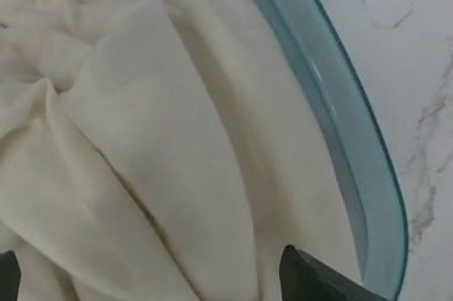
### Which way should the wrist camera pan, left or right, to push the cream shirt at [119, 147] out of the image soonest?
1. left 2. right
2. right

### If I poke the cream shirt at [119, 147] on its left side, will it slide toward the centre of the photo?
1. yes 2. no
1. yes

